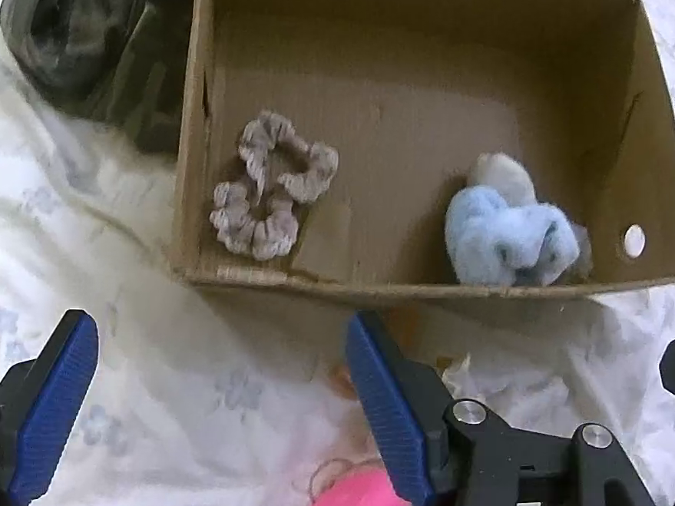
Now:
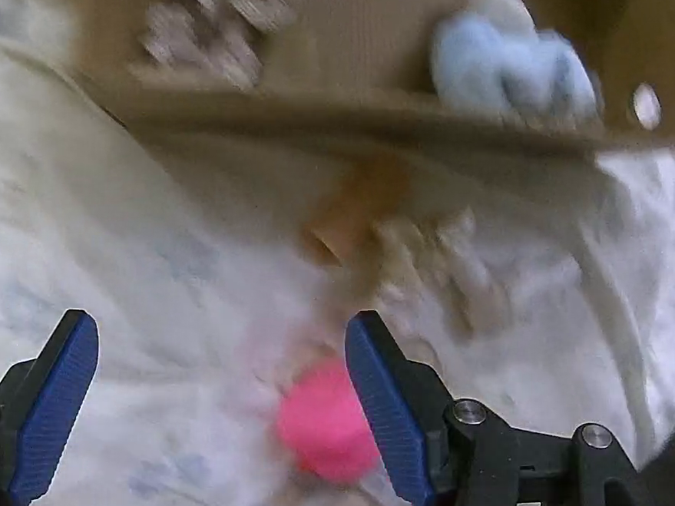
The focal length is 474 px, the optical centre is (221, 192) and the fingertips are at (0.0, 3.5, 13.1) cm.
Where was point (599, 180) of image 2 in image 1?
[590, 309]
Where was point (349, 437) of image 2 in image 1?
out of view
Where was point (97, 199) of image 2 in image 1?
[166, 342]
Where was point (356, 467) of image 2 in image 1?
out of view
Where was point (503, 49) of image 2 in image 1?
[501, 221]
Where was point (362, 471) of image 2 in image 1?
out of view
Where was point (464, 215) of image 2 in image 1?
[464, 358]
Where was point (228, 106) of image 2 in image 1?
[284, 288]
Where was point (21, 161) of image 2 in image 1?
[101, 307]
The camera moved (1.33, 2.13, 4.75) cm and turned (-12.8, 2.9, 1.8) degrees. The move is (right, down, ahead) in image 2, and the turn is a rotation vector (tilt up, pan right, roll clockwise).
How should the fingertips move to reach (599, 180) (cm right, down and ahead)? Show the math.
Match in image 1: (590, 309)
Lens distortion: too large to triangulate
Estimated depth ≈ 20.6 cm
Right of the camera ≈ 21.5 cm
Down from the camera ≈ -0.7 cm
From the fingertips = (right, down, depth) − fingertips = (21.5, -0.7, 20.6) − (0.0, 3.5, 13.1) = (21.5, -4.2, 7.5) cm
Would closing now pinch that exact spot? no
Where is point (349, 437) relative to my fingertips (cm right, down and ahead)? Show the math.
Match in image 1: out of view, so can't triangulate
Estimated depth ≈ 14.6 cm
Right of the camera ≈ 4.5 cm
Down from the camera ≈ 8.6 cm
From the fingertips = (right, down, depth) − fingertips = (4.5, 8.6, 14.6) − (0.0, 3.5, 13.1) = (4.5, 5.1, 1.5) cm
Would closing now pinch that exact spot? no
